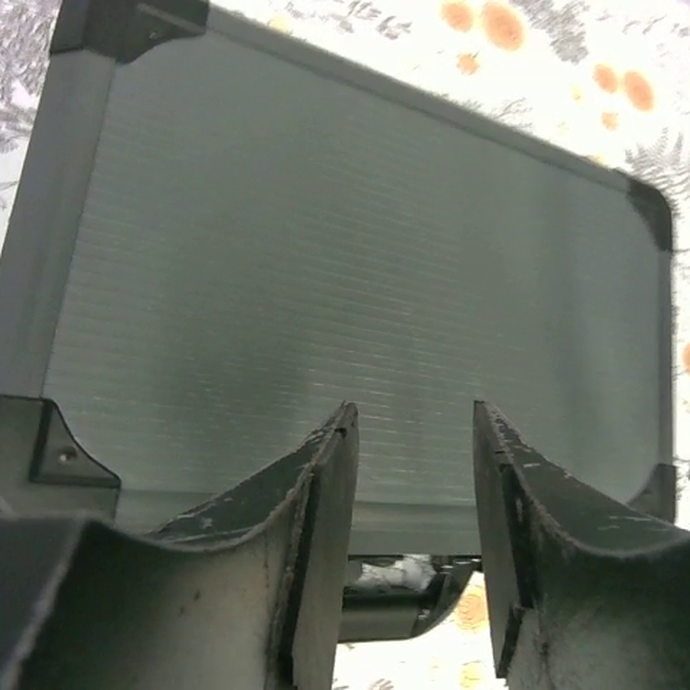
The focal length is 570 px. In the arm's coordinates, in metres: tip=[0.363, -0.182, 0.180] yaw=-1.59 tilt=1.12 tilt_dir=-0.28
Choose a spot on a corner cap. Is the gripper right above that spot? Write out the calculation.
Corner cap: at (120, 29)
Where the gripper would land: (323, 431)
Gap right in the picture ≈ -0.082 m
Gap up in the picture ≈ 0.140 m
Picture right, in the arm's axes = (cos(yaw), sin(yaw)) = (cos(-1.59), sin(-1.59)) = (-0.019, -1.000)
Picture up, in the arm's axes = (-sin(yaw), cos(yaw)) = (1.000, -0.019)
Move = gap right × picture right + gap up × picture up = -0.082 × (-0.019, -1.000) + 0.140 × (1.000, -0.019) = (0.142, 0.079) m
New position = tip + move = (0.363, -0.182) + (0.142, 0.079) = (0.505, -0.103) m
Length of the move = √(0.142² + 0.079²) = 0.162 m
Lined up (within 0.02 m)? 0.162 ≥ 0.02, so no
